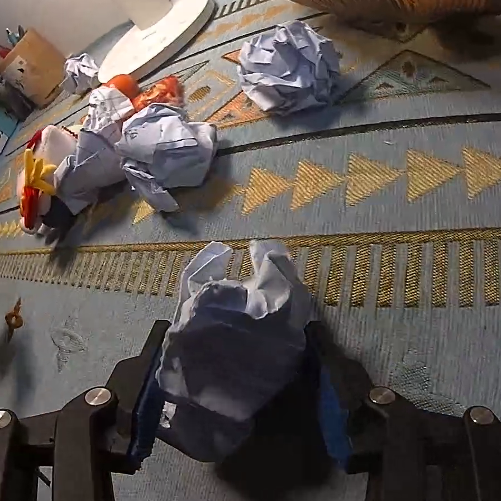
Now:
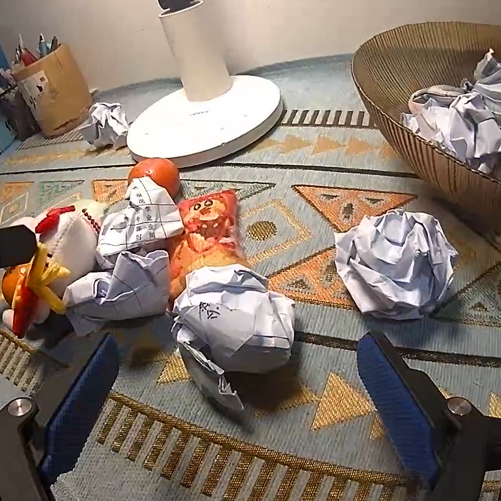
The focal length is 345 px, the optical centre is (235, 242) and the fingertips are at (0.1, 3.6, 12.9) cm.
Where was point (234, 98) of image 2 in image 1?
[172, 14]
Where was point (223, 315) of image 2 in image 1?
[140, 133]
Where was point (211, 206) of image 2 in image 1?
[155, 89]
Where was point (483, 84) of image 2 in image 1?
out of view
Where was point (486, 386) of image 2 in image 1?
[401, 145]
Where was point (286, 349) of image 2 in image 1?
[197, 148]
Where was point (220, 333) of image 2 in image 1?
[142, 147]
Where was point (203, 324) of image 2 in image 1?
[134, 147]
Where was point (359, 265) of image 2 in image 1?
[248, 75]
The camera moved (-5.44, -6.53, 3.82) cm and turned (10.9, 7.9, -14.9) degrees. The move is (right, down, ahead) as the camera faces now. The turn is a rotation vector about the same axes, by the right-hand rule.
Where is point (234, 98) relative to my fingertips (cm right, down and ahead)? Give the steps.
Same point in image 1: (172, 14)
Lens distortion: noticeable, but triangulation still works here
Corrected for the turn = (172, 14) rotated by (-10.9, -7.9, 14.9) degrees = (180, 81)
Shift in x = 180 − 234 = -54 px
Pixels from centre = 180 − 235 = -55 px
Depth = (focal length × move right − pixels from centre × move ahead) ÷ shift = (345 × (-5.44) − (-55) × 3.82) ÷ (-54) = (-1876.8 − (-210.1)) ÷ (-54) = -1666.7 ÷ (-54) = 30.9 cm
Right of the camera ≈ -0.2 cm
Down from the camera ≈ -13.8 cm
Offset = (right, down, depth) − fingertips = (-0.2, -13.8, 30.9) − (0.1, 3.6, 12.9) = (-0.3, -17.4, 18.0) cm
Would closing now pinch that exact spot? no
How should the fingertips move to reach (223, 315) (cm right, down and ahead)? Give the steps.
Same point in image 1: (140, 133)
Lens distortion: too large to triangulate
Estimated depth ≈ 12.9 cm
Right of the camera = (x − centre x) × depth ÷ focal length = (223 − 235) × 12.9 ÷ 345 = -0.4 cm
Down from the camera = (y − centre y) × depth ÷ focal length = (315 − 242) × 12.9 ÷ 345 = 2.7 cm
Offset = (right, down, depth) − fingertips = (-0.4, 2.7, 12.9) − (0.1, 3.6, 12.9) = (-0.5, -0.9, 0.0) cm
Would closing now pinch that exact spot? yes
